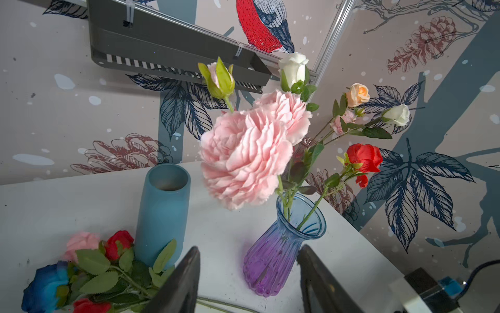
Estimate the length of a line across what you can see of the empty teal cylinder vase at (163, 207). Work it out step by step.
True span ≈ 17.3 cm
Edge pixels: (156, 258), (170, 163)
Span in the image = √((170 − 156)² + (258 − 163)²) = 96 px
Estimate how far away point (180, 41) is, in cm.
43.7
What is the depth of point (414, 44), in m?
0.561
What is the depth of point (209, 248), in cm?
45.0
